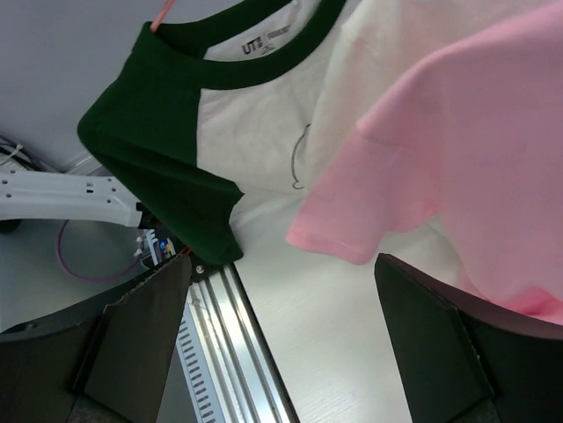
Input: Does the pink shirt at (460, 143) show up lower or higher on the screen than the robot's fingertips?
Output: higher
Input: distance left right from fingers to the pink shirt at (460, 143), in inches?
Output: right 3.7 inches
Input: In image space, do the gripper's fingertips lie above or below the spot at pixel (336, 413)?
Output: above
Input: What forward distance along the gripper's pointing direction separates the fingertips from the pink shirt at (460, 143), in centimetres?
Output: 6.2 centimetres
